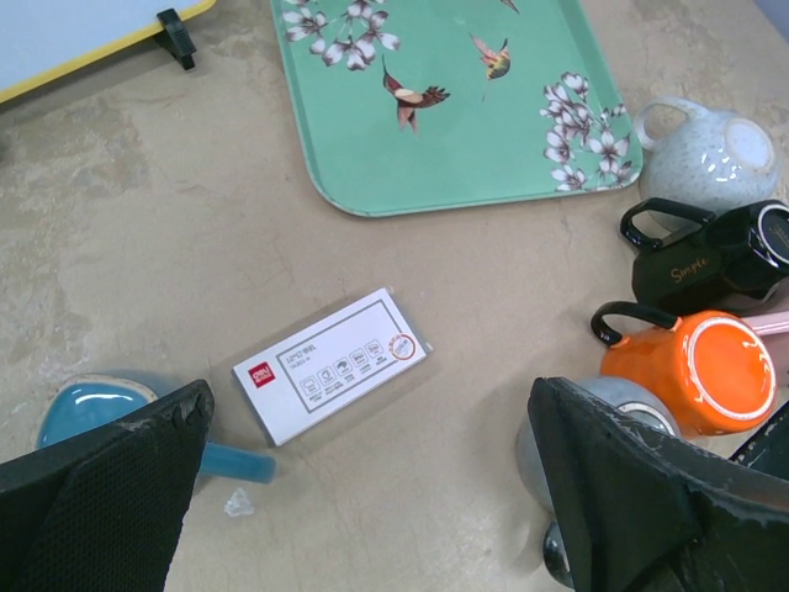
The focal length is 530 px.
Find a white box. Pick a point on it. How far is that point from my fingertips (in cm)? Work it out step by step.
Where the fingertips would meet: at (382, 390), depth ≈ 14.8 cm
White box: at (323, 366), depth ≈ 33.0 cm
Ahead = object depth - fingertip depth = 33.0 - 14.8 = 18.2 cm
Right of the fingertips ≈ -4.6 cm
Down from the fingertips ≈ 1.6 cm
Distance = √(ahead² + right² + down²) = √(18.2² + (-4.6)² + 1.6²) = 18.8 cm
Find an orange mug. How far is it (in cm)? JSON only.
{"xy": [697, 358], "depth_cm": 34.5}
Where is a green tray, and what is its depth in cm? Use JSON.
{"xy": [472, 141], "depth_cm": 45.5}
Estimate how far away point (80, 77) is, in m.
0.386
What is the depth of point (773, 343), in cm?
39.4
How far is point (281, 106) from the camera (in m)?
0.422
